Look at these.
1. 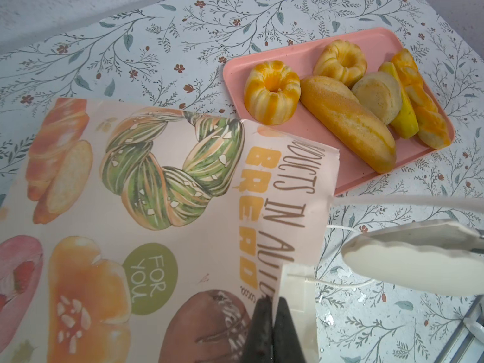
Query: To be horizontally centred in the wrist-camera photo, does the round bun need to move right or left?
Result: left
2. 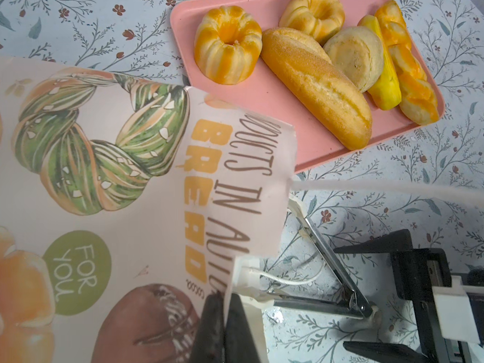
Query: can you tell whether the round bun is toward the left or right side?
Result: left
